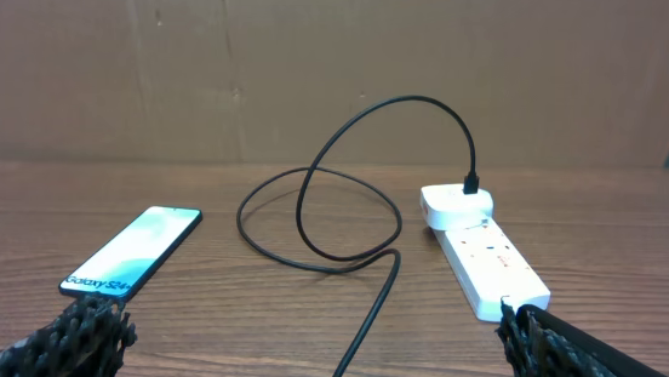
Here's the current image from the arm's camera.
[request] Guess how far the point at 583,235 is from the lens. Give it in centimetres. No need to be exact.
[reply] 45 cm
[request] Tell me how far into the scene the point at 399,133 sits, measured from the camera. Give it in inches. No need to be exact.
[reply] 24 in
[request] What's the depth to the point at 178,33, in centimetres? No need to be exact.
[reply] 56 cm
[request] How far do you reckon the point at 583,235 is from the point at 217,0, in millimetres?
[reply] 551 mm
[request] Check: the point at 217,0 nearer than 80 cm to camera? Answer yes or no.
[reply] Yes
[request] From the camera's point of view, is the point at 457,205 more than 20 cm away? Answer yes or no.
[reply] Yes
